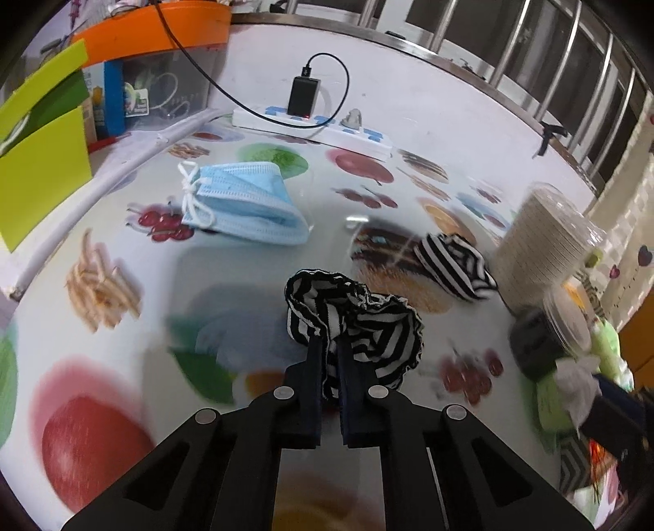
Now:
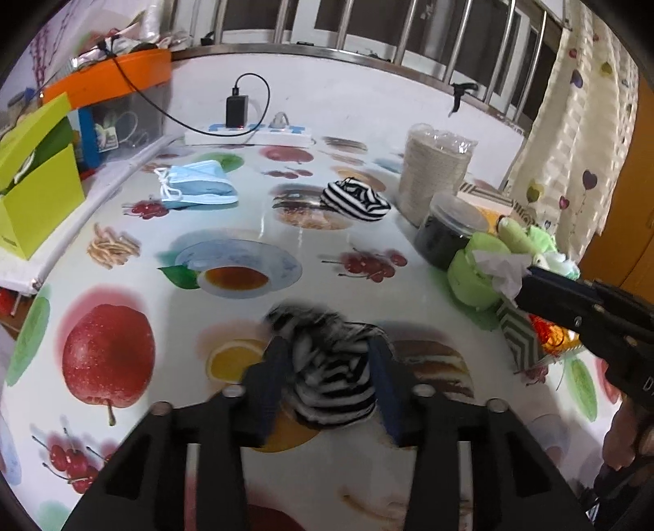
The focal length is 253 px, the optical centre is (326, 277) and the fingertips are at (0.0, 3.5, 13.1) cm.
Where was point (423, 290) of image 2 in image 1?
[511, 409]
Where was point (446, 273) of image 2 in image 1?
[535, 385]
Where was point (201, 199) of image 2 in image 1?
[247, 227]
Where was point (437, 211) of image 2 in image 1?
[552, 314]
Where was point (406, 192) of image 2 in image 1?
[506, 260]
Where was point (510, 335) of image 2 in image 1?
[566, 459]
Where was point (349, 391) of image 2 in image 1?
out of view
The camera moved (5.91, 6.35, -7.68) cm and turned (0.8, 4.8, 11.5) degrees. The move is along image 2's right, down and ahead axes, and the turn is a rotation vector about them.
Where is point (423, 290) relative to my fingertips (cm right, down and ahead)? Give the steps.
Match in image 1: (511, 409)
Lens distortion: too large to triangulate
Depth by eye ≈ 22.0 cm
Right of the camera ≈ 8.9 cm
Down from the camera ≈ 1.1 cm
Offset = (right, down, depth) - fingertips = (8.9, 1.1, 22.0) - (0.0, 3.5, 13.1) = (8.9, -2.4, 8.9) cm
If I closed now, would that point be between the fingertips? no
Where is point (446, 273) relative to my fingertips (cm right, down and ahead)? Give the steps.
Match in image 1: (535, 385)
Lens distortion: too large to triangulate
Depth by eye ≈ 24.5 cm
Right of the camera ≈ 12.6 cm
Down from the camera ≈ -0.5 cm
Offset = (right, down, depth) - fingertips = (12.6, -0.5, 24.5) - (0.0, 3.5, 13.1) = (12.6, -4.0, 11.4) cm
If I closed now, would that point be between the fingertips? no
